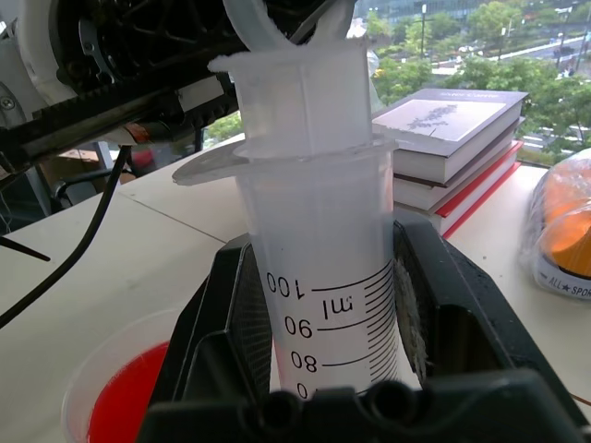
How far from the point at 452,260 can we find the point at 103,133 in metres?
0.094

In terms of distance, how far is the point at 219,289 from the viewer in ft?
0.235

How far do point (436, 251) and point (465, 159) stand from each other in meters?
0.366

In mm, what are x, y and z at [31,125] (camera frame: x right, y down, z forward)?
(-63, -23, 87)

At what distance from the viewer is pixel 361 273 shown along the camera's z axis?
77 mm

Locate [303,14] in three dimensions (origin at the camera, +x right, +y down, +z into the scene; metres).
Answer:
(0.002, -0.041, 0.072)

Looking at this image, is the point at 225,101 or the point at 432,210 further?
the point at 432,210

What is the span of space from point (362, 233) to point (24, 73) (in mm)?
152

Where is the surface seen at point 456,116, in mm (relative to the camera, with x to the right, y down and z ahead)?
(206, -129, 450)

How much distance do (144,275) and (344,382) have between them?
0.368 m

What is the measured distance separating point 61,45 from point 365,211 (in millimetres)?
102

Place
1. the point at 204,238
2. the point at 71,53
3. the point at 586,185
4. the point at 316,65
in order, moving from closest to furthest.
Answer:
the point at 316,65
the point at 71,53
the point at 586,185
the point at 204,238

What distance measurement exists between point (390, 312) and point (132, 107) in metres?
0.087

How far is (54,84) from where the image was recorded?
12.0cm

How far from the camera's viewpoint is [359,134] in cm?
7.3

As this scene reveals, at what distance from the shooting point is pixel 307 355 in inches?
3.30

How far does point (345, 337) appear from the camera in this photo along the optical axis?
82 millimetres

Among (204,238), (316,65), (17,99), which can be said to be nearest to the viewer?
(316,65)

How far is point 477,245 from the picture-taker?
15.56 inches

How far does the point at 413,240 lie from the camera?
0.077m

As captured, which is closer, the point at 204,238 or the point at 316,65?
the point at 316,65

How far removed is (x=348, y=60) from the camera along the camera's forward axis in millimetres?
69
